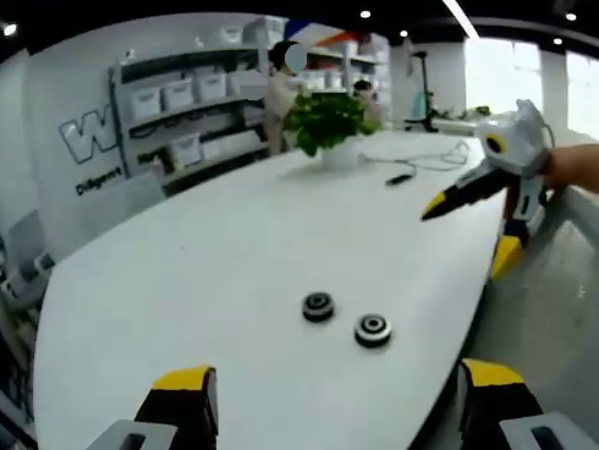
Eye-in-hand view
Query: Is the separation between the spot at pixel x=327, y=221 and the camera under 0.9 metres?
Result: Yes.
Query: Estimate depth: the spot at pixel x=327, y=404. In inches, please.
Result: 8.3 inches.
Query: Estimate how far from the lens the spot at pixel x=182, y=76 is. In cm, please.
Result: 225.5 centimetres.
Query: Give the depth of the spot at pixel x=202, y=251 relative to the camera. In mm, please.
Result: 551 millimetres.
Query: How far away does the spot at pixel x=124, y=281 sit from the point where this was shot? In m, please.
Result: 0.492 metres.
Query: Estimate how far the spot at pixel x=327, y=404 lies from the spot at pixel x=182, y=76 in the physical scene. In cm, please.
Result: 299.9 centimetres.
